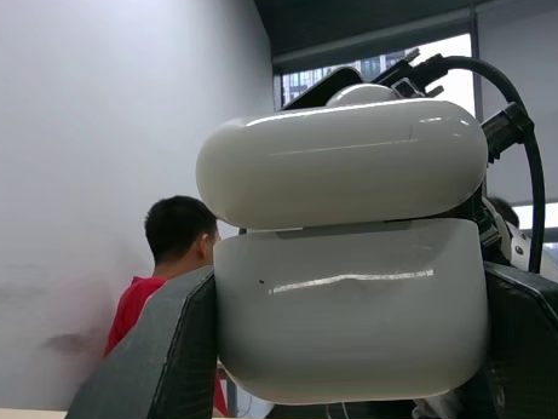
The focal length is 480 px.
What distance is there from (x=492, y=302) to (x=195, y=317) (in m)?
0.06

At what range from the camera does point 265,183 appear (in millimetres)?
84

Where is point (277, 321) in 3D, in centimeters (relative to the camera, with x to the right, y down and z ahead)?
(-0.1, 2.0, 8.5)

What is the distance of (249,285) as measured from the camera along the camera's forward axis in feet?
0.29

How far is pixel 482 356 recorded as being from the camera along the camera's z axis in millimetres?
83

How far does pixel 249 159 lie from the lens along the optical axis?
8.4 cm

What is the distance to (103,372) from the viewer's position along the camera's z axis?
6.4 cm

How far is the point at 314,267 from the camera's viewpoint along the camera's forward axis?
0.09 m

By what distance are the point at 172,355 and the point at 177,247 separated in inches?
40.40

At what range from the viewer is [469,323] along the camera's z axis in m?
0.08

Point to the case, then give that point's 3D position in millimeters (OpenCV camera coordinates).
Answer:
(349, 302), at (12, 17, 85)

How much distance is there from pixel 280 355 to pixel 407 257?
0.095ft

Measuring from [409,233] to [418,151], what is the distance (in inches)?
0.63

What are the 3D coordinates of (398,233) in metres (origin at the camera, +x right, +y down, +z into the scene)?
(0.022, 0.004, 0.088)

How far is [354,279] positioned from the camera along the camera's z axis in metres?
0.09
